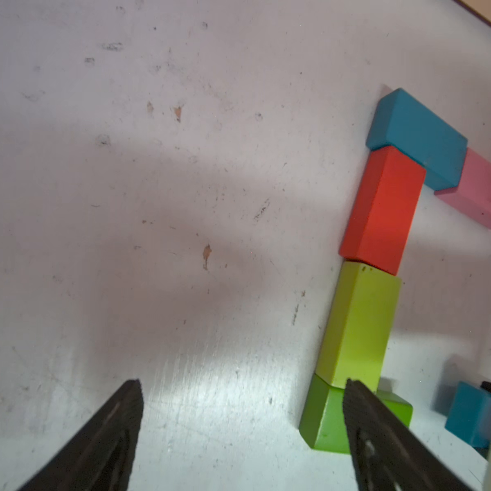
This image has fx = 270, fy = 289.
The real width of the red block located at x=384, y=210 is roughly 1.3 inches.
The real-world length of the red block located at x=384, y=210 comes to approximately 2.3 inches.
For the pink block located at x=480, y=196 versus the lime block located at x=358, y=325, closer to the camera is the lime block.
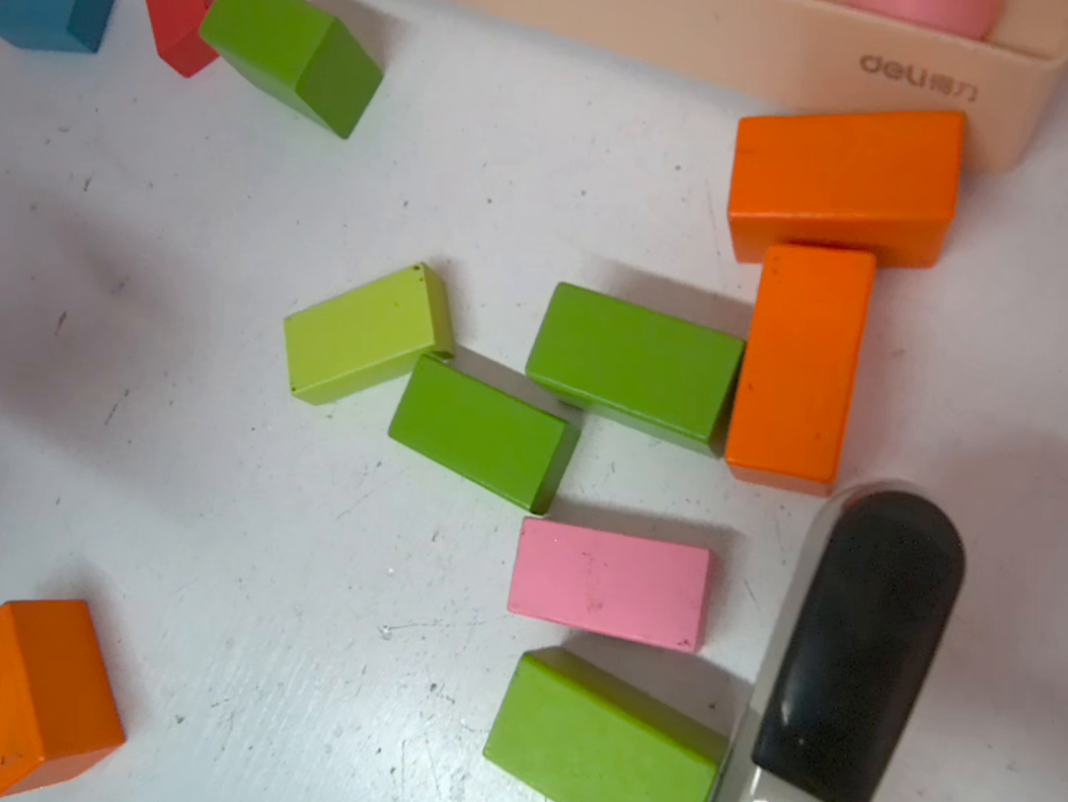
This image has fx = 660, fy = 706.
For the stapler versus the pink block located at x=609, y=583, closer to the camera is the stapler.
